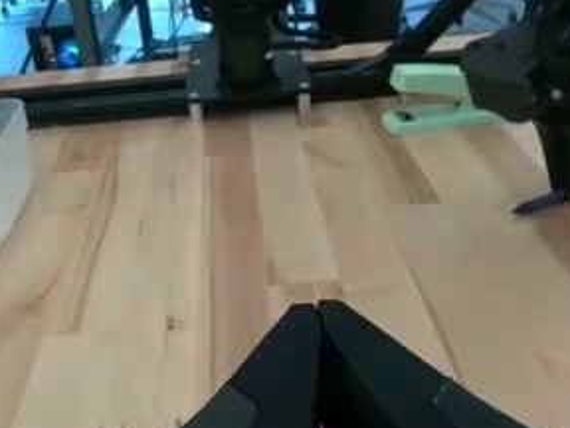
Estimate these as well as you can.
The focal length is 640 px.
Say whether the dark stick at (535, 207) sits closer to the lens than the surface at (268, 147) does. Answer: yes
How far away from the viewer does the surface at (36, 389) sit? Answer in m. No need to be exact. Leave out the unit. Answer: 0.32
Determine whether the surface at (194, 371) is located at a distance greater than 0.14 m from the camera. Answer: yes
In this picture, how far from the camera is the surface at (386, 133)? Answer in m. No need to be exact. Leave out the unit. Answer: 0.58
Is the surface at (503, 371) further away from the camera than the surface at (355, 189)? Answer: no
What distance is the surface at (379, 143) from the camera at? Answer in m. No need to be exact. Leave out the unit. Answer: 0.56
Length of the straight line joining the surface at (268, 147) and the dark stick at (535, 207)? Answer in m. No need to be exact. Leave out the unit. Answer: 0.22
